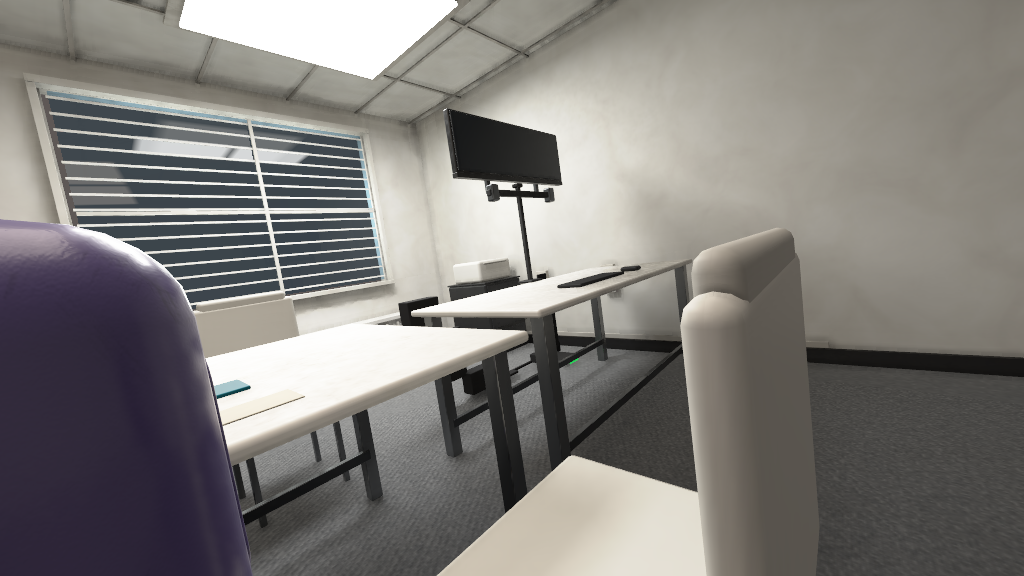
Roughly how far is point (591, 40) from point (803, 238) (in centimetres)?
213.9

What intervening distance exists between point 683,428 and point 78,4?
13.237 ft

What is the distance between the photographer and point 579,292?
5.093 ft

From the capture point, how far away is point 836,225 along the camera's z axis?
217.8 centimetres

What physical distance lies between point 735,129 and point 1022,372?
1869 mm

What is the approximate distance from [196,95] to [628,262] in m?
3.778

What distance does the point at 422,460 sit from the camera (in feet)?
6.005

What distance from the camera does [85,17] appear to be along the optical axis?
7.312 feet

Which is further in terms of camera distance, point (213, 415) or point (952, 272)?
point (952, 272)

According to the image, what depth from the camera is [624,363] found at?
2825 mm

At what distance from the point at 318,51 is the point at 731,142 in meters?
3.034

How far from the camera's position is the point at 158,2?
2.196m

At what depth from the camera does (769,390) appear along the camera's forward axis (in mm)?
291

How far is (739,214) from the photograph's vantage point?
2489 mm

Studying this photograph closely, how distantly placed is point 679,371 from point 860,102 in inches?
71.62

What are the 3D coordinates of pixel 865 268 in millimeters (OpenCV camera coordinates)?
(2020, -111, 2126)

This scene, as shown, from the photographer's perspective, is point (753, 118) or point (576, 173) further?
point (576, 173)

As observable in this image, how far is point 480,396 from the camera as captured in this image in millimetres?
2573

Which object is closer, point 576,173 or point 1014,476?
point 1014,476

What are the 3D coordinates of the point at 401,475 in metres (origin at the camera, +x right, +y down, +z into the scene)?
(-0.512, 0.868, 1.723)

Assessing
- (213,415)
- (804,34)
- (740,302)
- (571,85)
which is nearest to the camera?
(213,415)

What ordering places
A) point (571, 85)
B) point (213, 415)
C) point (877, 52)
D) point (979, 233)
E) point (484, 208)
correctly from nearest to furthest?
point (213, 415) < point (979, 233) < point (877, 52) < point (571, 85) < point (484, 208)

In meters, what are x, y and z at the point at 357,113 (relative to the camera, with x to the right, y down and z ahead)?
(-1.675, -1.892, 4.034)
